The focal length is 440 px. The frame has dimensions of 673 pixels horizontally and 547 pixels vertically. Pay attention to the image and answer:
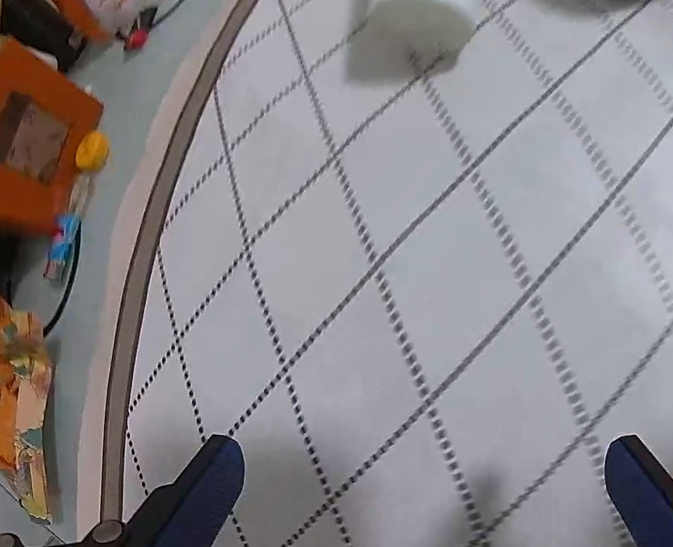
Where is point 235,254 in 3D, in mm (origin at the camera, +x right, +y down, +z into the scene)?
(-53, -10, 225)

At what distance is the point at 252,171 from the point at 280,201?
0.028 meters

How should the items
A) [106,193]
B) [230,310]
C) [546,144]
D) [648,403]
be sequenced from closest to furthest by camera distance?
1. [648,403]
2. [546,144]
3. [230,310]
4. [106,193]

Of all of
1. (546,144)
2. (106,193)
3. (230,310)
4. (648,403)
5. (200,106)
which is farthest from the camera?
(106,193)

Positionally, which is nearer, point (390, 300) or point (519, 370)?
point (519, 370)

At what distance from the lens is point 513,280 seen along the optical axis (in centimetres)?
17.6

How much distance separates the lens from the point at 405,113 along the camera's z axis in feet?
0.697

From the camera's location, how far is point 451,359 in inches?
6.96

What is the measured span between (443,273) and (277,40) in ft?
0.623

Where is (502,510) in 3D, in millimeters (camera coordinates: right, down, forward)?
(66, 99, 154)

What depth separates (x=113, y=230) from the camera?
0.265m

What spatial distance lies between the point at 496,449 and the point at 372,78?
197mm

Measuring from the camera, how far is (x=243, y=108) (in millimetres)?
250

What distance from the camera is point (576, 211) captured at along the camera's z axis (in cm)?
17.3

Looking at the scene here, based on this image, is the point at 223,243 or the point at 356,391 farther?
the point at 223,243

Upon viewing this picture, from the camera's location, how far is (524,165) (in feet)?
0.608

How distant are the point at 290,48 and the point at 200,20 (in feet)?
0.382

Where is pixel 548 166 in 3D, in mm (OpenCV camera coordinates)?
(96, -51, 182)

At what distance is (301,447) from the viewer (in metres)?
0.190

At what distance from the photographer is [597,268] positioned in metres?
0.164

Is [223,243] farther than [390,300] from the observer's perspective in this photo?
Yes

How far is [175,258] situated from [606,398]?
22.9cm

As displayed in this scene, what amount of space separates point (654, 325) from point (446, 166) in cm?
12.0
